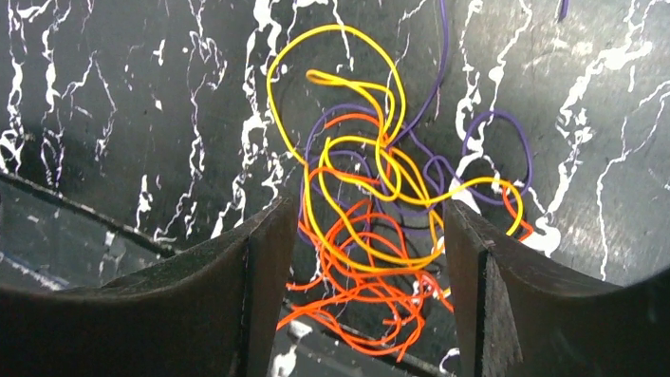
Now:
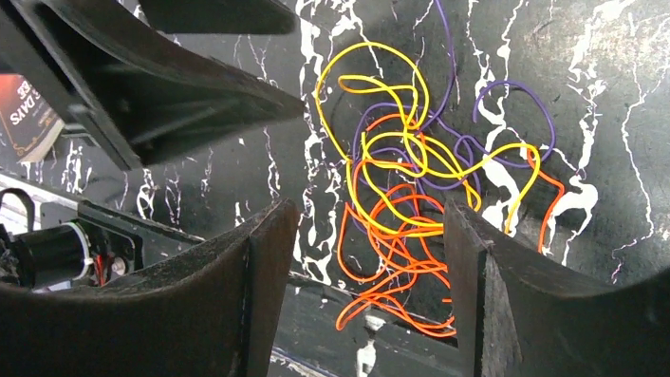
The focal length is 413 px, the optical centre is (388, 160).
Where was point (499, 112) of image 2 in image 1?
[478, 138]
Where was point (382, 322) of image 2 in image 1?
[309, 329]
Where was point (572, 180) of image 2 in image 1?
[539, 222]
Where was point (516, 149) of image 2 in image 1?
[491, 183]
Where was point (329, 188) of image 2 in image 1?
[267, 181]
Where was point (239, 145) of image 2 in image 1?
[155, 109]
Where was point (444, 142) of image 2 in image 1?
[413, 159]
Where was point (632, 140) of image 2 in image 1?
[605, 193]
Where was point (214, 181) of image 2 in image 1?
[114, 145]
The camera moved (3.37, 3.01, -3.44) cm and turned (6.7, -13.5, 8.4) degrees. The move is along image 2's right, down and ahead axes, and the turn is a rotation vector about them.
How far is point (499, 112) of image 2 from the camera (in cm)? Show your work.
Match in image 1: (478, 138)
Lens distortion: small
Corrected for the turn = (478, 138) rotated by (-6.7, 13.5, -8.4) degrees = (586, 165)
Disparity in x = 586 - 499 = 87 px
Pixels from centre = 586 - 388 = 198 px
Depth = (focal length * move right - pixels from centre * move ahead) / disparity = (413 * 3.37 - 198 * (-3.44)) / 87 = (1391.81 - (-681.12)) / 87 = 2072.93 / 87 = 23.8 cm
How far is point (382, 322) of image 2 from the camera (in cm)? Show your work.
Match in image 1: (309, 329)
Lens distortion: small
Corrected for the turn = (309, 329) rotated by (-6.7, 13.5, -8.4) degrees = (436, 390)
Disparity in y = 390 - 322 = 68 px
Pixels from centre = 390 - 160 = 230 px
Depth = (focal length * move down - pixels from centre * move ahead) / disparity = (413 * 3.01 - 230 * (-3.44)) / 68 = (1243.13 - (-791.2)) / 68 = 2034.33 / 68 = 29.9 cm
